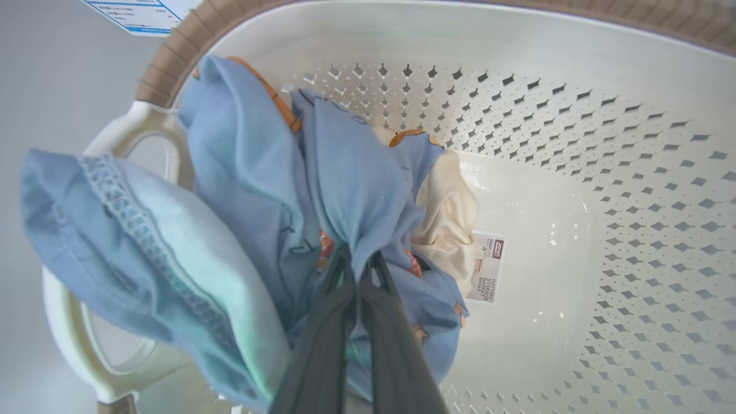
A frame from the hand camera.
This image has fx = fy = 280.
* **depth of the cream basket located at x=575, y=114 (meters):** 0.15
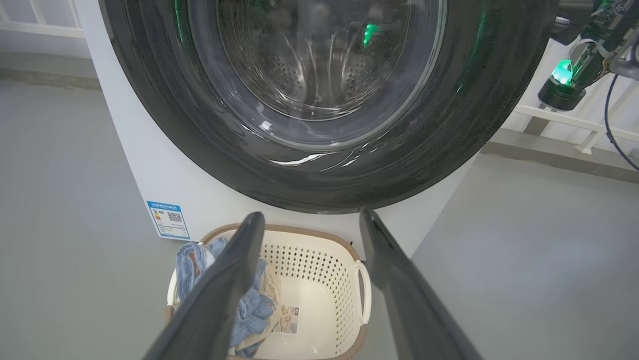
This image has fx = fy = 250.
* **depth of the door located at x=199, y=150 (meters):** 0.36
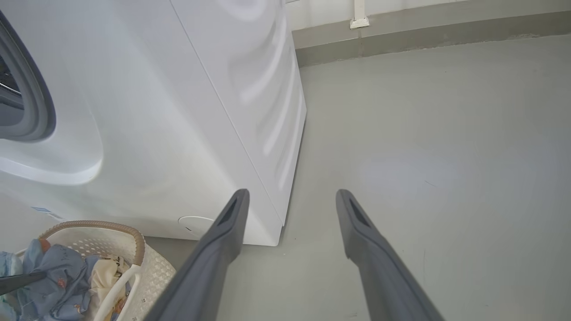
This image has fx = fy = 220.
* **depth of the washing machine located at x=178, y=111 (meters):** 0.17
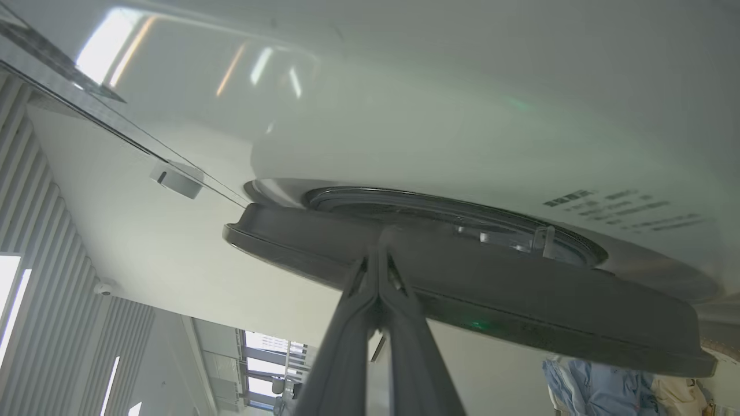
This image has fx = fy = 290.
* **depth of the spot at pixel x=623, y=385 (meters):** 0.39
